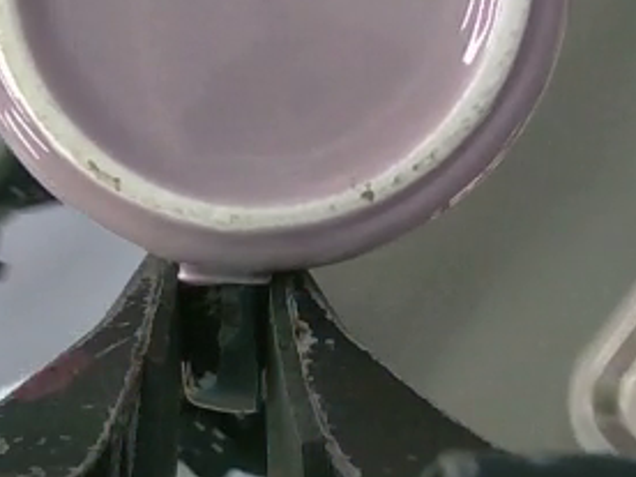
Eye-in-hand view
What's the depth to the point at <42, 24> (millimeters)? Around 104 mm
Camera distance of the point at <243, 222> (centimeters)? Around 10.9 cm
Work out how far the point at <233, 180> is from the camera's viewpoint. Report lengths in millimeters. Around 109 mm
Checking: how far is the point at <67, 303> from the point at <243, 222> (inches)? Around 30.6 in
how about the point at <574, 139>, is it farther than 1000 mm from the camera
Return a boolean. False
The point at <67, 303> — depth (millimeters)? Around 849 mm
